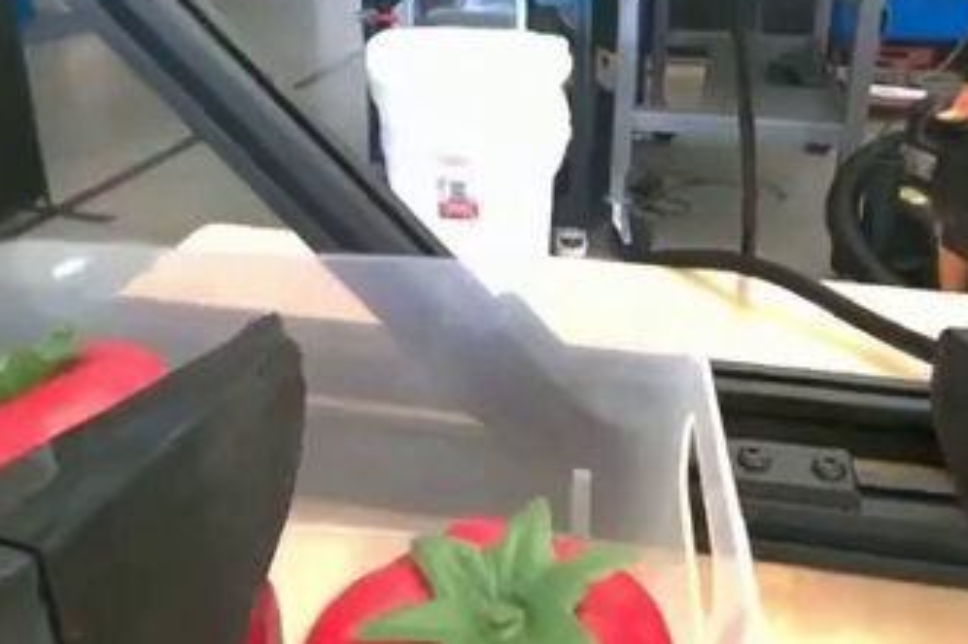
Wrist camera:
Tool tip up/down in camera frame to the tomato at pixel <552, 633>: down
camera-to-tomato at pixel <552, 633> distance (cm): 14.6
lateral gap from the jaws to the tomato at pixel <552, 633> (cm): left by 0.8
